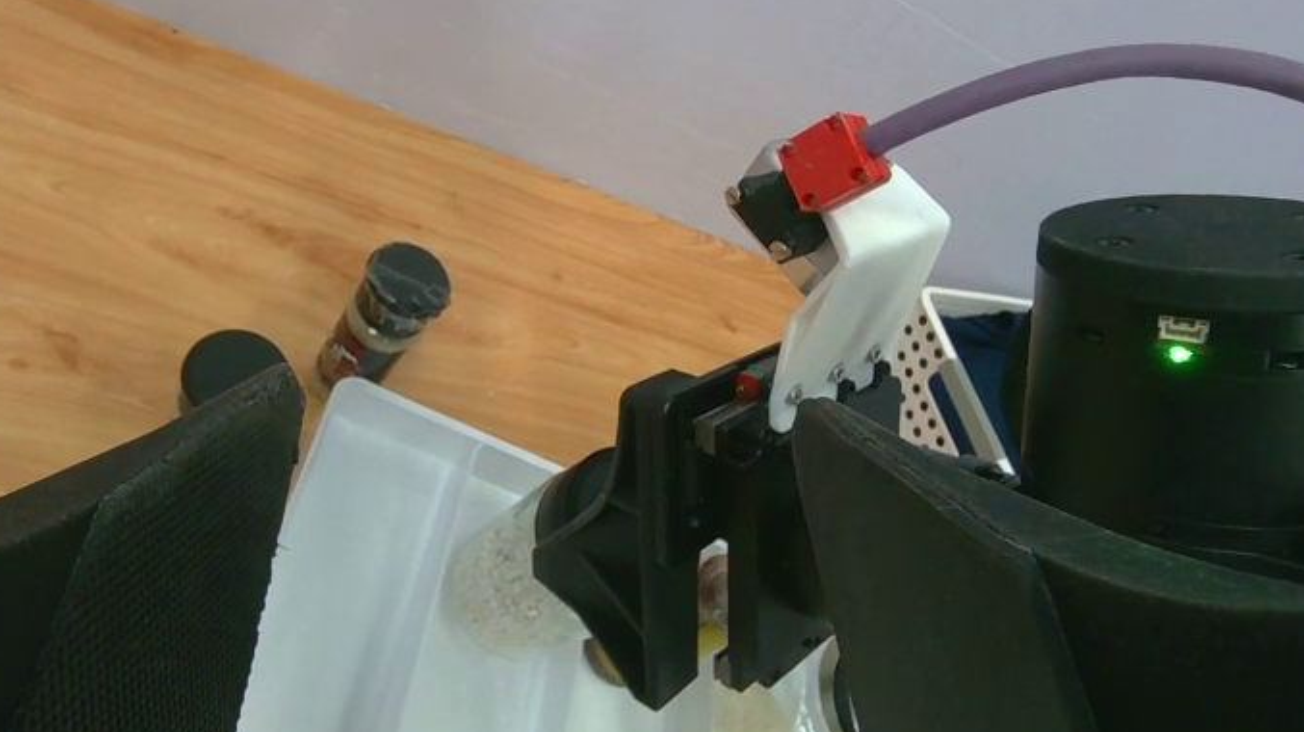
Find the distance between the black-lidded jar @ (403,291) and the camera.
37.5cm
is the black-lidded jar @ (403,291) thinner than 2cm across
no
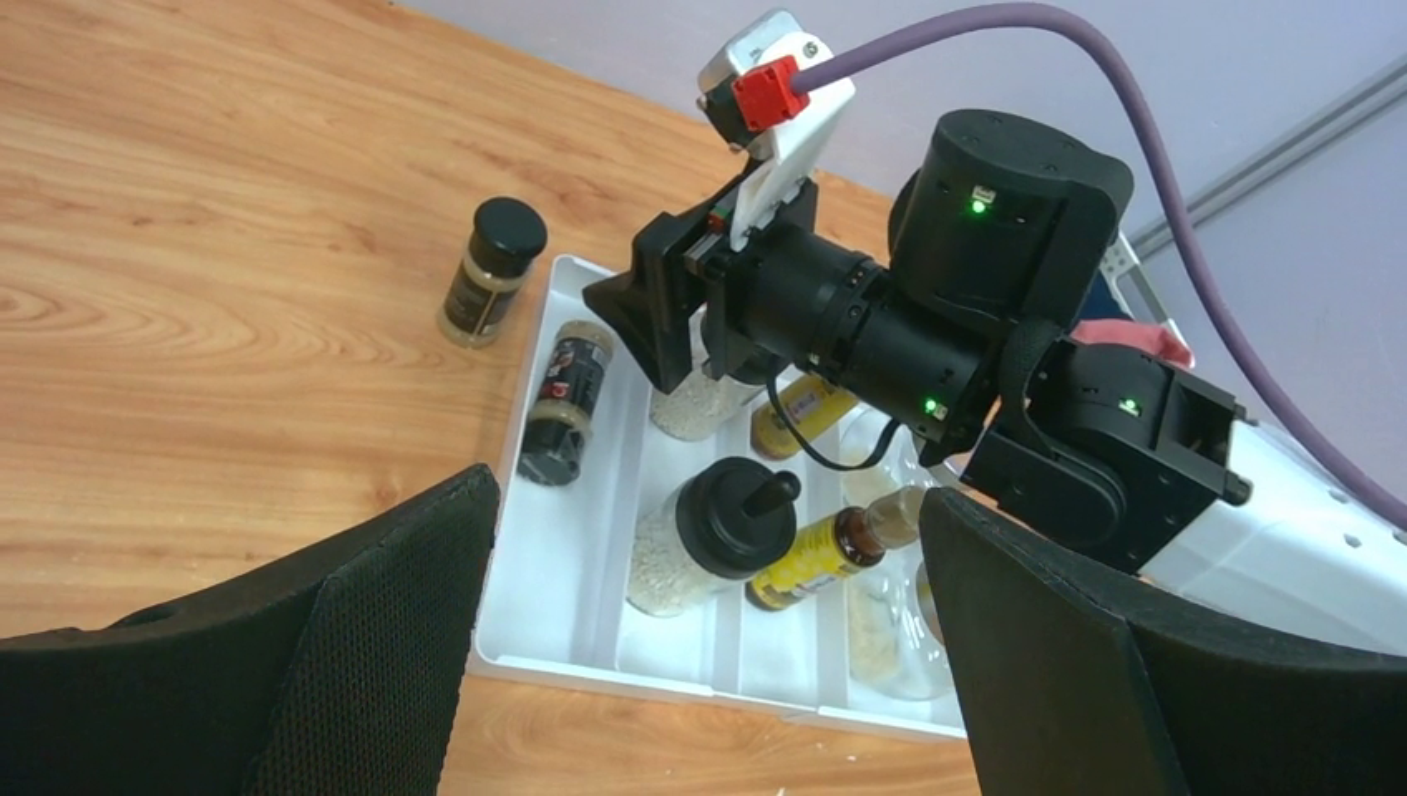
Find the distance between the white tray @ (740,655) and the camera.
44.2cm
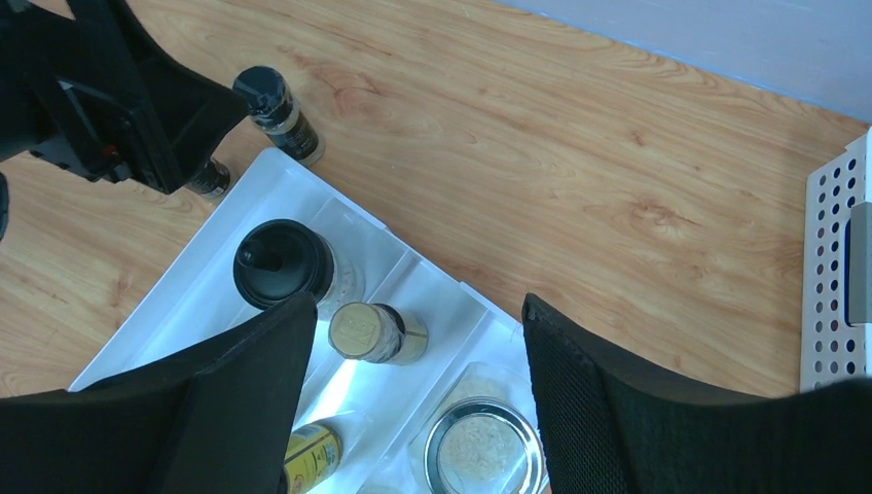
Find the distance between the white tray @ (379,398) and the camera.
36.8cm
